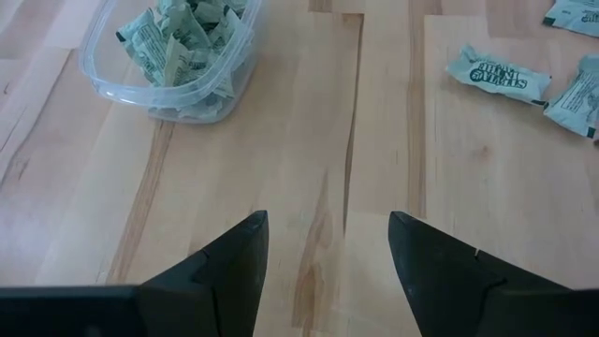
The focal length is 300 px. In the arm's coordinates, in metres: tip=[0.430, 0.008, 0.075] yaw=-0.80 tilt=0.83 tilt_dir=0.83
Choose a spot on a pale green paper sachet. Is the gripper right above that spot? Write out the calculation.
Pale green paper sachet: at (573, 15)
Going straight down, the gripper lands at: (329, 259)
Error right in the image ≈ 0.172 m
Error up in the image ≈ 0.154 m
Image right, in the arm's axes = (cos(yaw), sin(yaw)) = (cos(-0.80), sin(-0.80)) = (0.697, -0.717)
Image up, in the arm's axes = (-sin(yaw), cos(yaw)) = (0.717, 0.697)
Move = error right × image right + error up × image up = 0.172 × (0.697, -0.717) + 0.154 × (0.717, 0.697) = (0.230, -0.016) m
Goal = tip + move = (0.430, 0.008) + (0.230, -0.016) = (0.660, -0.008) m
Distance to move = √(0.230² + (-0.016)²) = 0.231 m
Lined up (within 0.02 m)? 0.231 ≥ 0.02, so no
